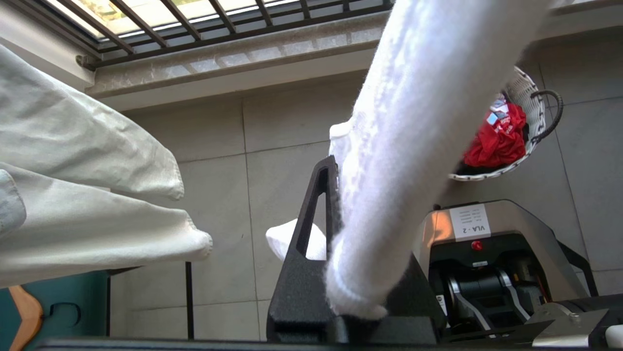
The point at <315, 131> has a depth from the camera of 49.3 inches.
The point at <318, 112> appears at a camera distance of 49.7 inches.
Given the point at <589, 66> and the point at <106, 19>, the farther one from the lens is the point at <589, 66>.
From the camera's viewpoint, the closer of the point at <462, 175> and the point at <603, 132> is the point at <462, 175>.
